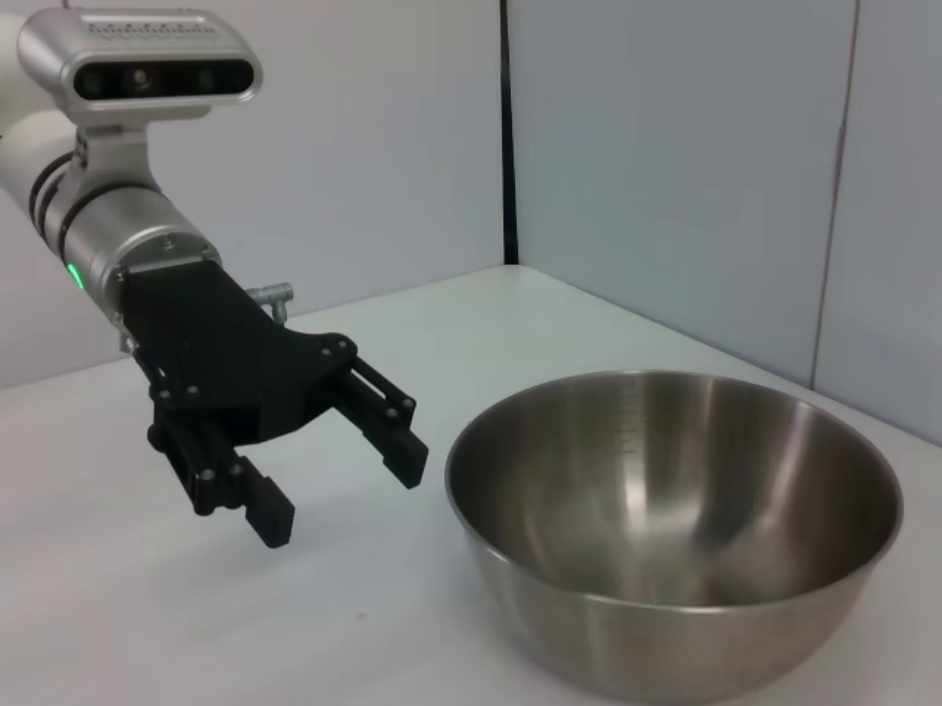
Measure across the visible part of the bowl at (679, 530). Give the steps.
Physical size: about 18.3 cm
Opposite edges: (470, 537), (894, 537)
Apparent size = 894 - 470 = 424 px
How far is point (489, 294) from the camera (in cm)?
93.1
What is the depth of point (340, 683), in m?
0.445
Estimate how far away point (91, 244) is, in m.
0.409
